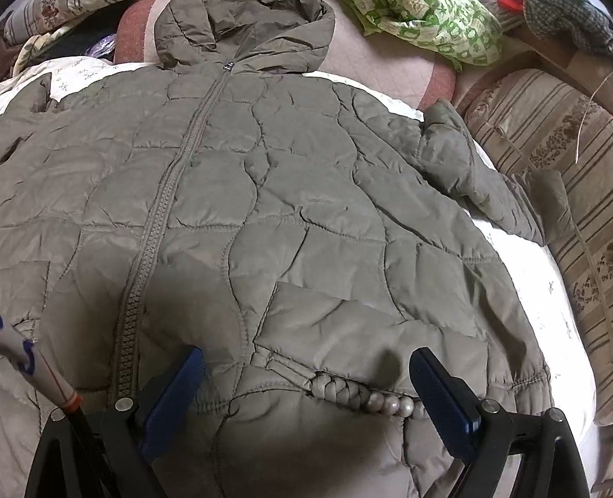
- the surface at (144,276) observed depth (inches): 5
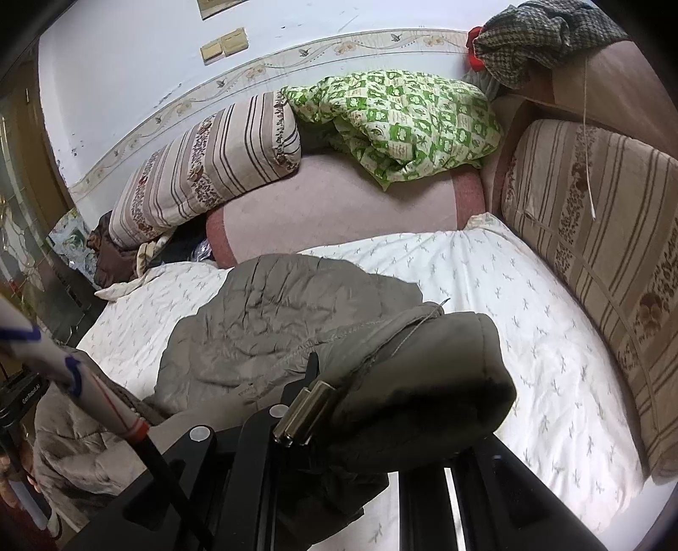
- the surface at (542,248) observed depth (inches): 17
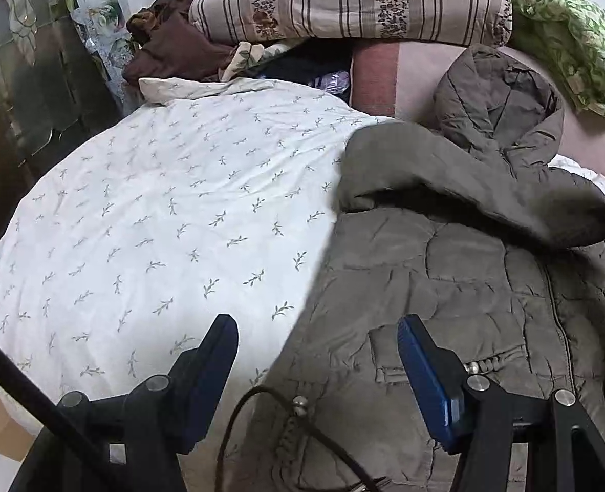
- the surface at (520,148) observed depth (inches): 17
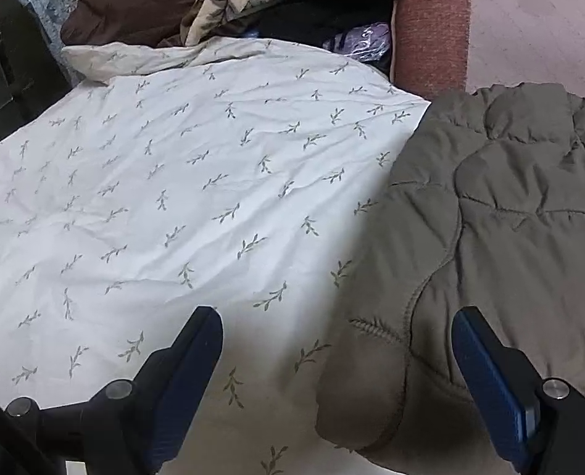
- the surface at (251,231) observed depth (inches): 12
